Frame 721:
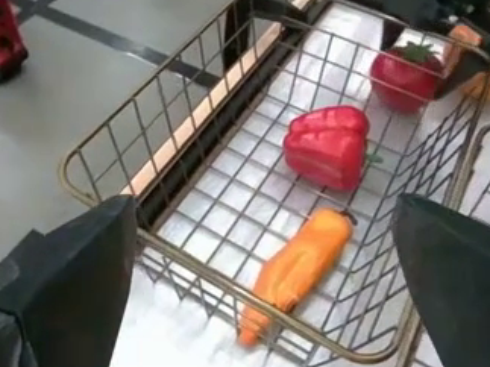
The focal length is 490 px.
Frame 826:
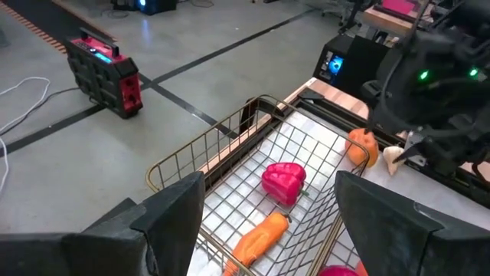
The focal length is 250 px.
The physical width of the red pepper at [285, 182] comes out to 7 centimetres.
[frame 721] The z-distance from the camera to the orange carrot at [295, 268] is 36 centimetres.
